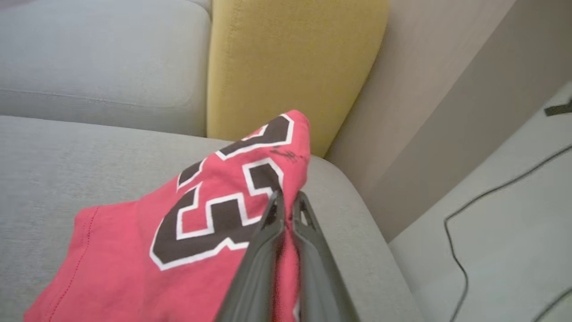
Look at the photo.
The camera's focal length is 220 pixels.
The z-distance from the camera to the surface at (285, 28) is 36.2 cm.
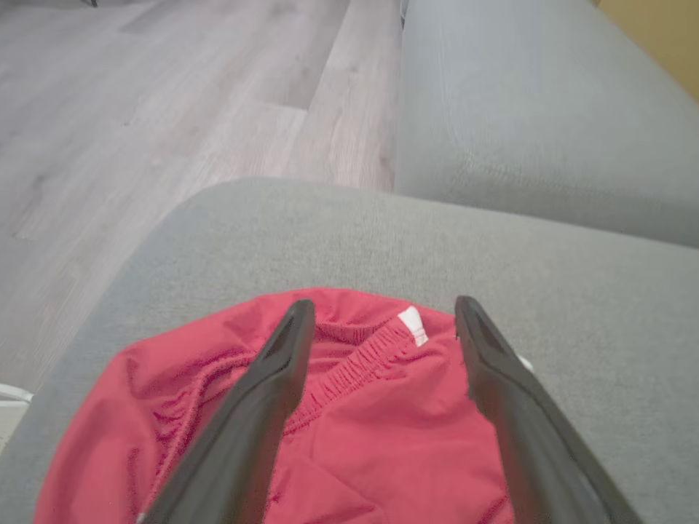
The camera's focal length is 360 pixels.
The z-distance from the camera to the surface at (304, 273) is 25.2 cm.
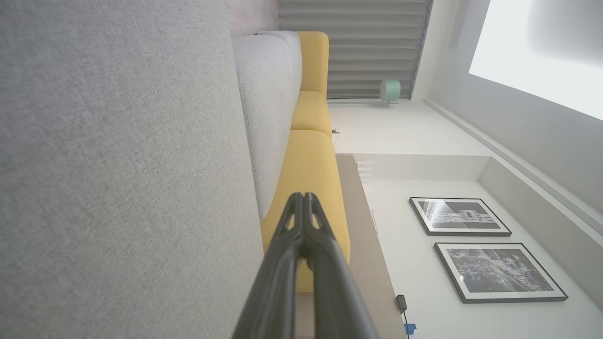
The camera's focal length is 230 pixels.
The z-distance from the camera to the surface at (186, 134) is 22.8 cm.
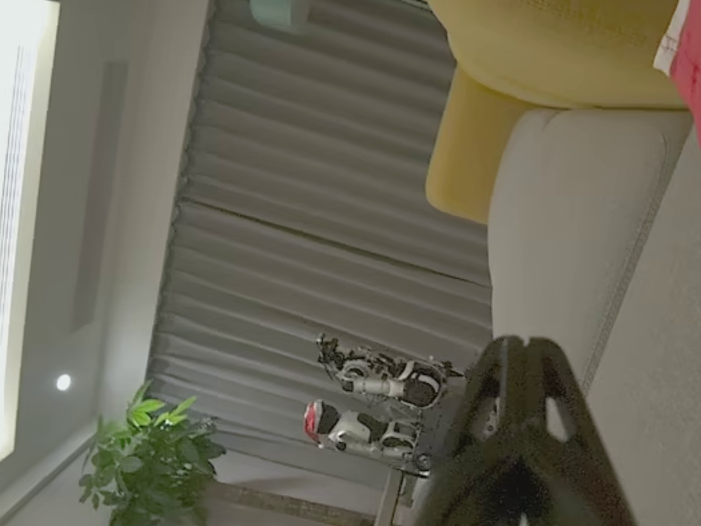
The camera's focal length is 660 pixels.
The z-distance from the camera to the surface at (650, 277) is 40.9 cm.
